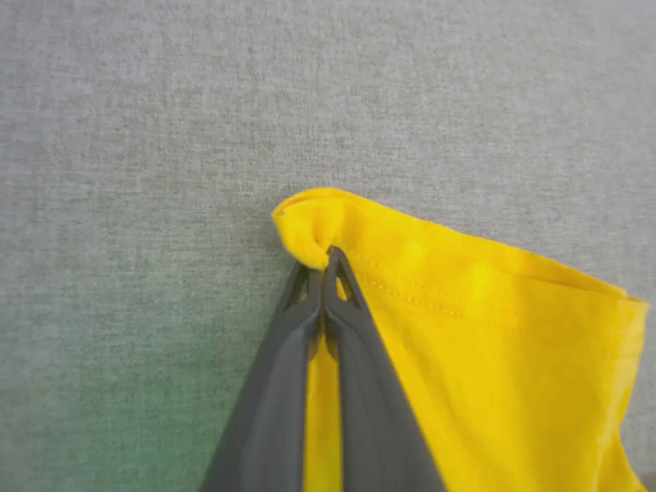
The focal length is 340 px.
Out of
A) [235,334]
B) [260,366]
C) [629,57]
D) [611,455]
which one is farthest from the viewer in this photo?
[629,57]

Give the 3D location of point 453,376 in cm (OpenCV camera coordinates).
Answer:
(3.9, 4.0, 10.8)

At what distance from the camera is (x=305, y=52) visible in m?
0.104

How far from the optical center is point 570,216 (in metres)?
0.123

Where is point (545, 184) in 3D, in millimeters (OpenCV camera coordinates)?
(76, -22, 121)

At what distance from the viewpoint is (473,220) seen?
11.3cm

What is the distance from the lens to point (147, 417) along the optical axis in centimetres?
8.4

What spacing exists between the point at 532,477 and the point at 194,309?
0.380 feet

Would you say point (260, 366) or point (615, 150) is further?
point (615, 150)

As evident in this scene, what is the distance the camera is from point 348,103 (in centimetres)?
10.6

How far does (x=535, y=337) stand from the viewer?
0.117 meters

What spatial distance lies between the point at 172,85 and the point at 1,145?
0.154 feet

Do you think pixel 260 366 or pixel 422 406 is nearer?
pixel 260 366

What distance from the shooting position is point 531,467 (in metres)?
0.110

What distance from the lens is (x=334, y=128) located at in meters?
0.103

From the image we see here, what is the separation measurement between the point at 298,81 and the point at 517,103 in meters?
0.080

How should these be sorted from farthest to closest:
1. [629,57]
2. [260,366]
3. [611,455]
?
1. [629,57]
2. [611,455]
3. [260,366]

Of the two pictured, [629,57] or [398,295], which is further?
[629,57]

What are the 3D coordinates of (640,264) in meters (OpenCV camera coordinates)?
(0.116, 0.007, 0.129)

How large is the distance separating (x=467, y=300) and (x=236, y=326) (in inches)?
2.85

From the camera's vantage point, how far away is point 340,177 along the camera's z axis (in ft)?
0.335

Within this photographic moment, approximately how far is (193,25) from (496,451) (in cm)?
16.0

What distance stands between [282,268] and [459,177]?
0.213 feet
